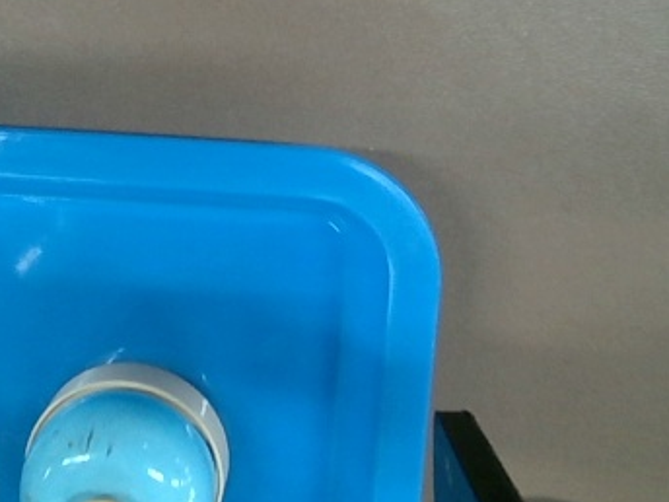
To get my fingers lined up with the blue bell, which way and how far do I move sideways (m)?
left: 0.029 metres
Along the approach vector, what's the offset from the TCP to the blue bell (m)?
0.044 metres
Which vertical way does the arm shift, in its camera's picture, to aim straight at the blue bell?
down
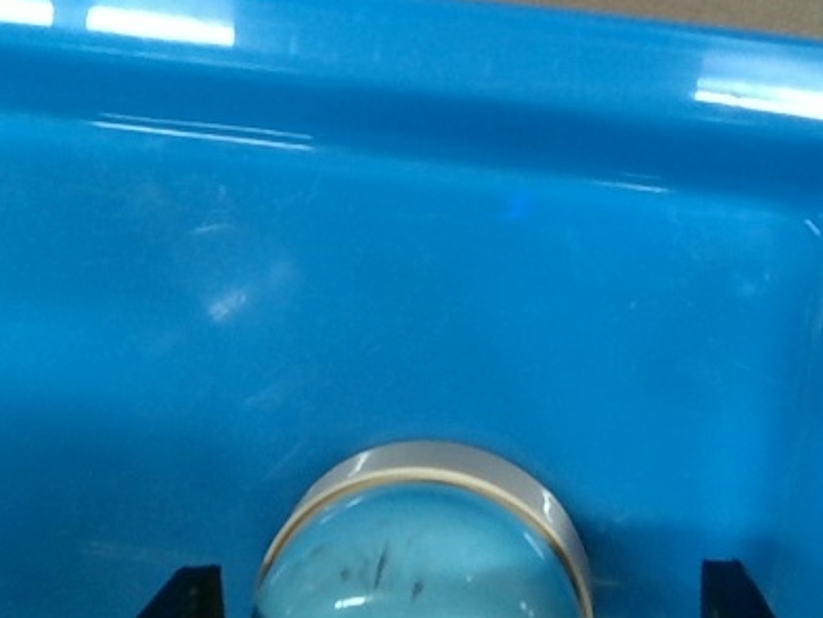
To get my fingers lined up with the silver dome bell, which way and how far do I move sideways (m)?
left: 0.004 metres
